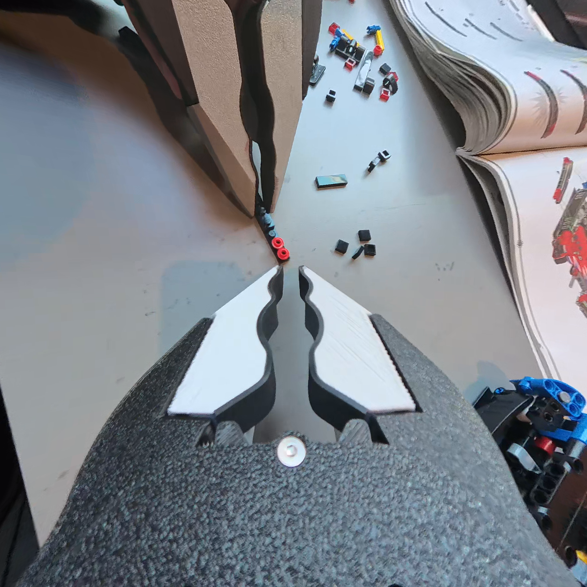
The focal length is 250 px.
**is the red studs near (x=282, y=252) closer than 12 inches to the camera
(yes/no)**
Yes

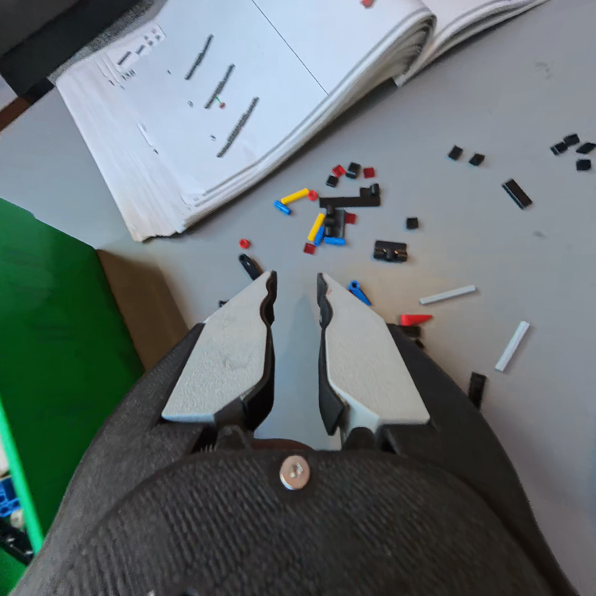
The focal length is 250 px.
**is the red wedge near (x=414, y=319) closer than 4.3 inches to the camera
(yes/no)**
No

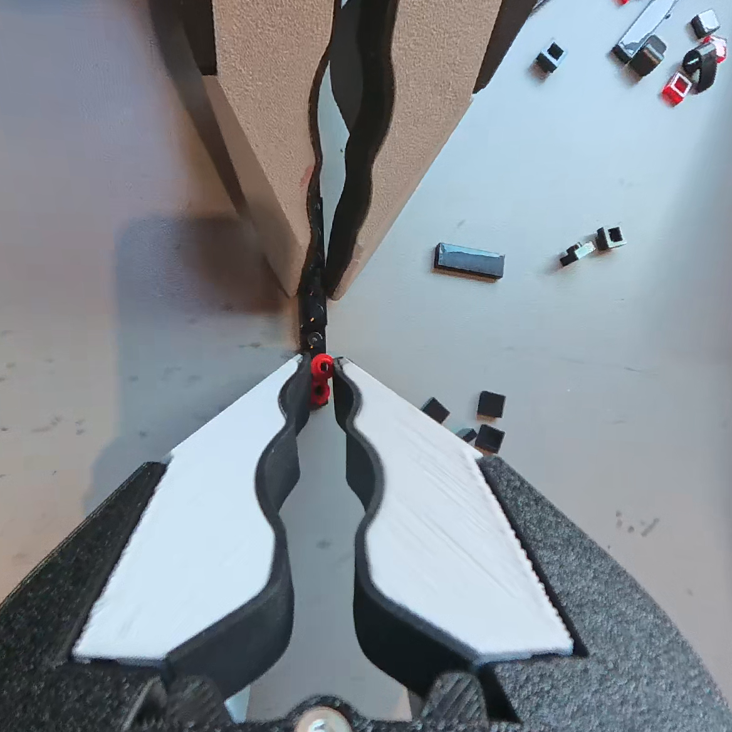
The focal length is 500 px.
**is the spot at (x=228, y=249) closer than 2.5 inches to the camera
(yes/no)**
No

